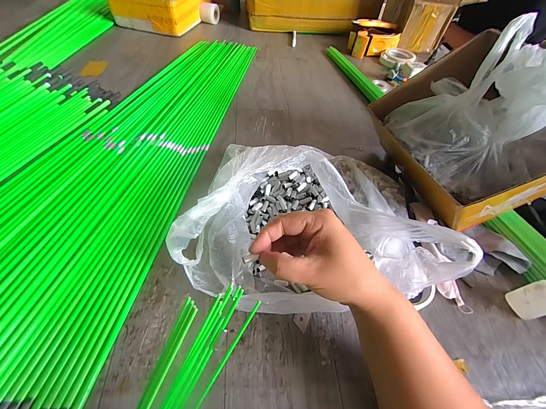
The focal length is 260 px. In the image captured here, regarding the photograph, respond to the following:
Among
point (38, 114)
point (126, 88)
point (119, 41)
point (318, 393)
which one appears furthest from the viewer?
point (119, 41)

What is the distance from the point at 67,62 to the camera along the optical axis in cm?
64.9

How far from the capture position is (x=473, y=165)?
0.336m

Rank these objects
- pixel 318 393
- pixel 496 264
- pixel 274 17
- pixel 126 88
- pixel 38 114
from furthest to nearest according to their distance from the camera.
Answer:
pixel 274 17 → pixel 126 88 → pixel 38 114 → pixel 496 264 → pixel 318 393

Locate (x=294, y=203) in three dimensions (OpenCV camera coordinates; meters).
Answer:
(0.032, -0.002, 0.382)

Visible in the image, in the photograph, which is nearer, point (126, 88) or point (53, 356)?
point (53, 356)

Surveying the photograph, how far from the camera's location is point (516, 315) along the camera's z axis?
1.081 ft

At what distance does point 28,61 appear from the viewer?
0.632 meters

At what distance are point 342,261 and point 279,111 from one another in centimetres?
47.1

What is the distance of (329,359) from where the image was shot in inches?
11.44

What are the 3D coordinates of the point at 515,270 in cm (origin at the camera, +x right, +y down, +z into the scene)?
(33.4, 9.1, 35.5)

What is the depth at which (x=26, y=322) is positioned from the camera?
28.5cm

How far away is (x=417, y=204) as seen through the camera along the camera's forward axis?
1.387ft

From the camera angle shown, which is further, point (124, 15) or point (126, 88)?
point (124, 15)

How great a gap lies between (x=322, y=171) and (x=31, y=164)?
49.5 centimetres

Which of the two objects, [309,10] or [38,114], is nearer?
[38,114]

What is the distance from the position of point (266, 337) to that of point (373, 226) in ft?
0.629

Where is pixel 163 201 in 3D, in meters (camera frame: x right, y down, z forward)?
(-0.177, -0.004, 0.413)

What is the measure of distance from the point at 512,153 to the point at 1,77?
0.969 m

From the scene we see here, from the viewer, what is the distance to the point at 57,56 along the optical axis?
0.666m

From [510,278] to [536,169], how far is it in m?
0.152

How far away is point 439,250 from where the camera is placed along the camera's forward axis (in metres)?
0.381

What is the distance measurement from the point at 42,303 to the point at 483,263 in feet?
1.891
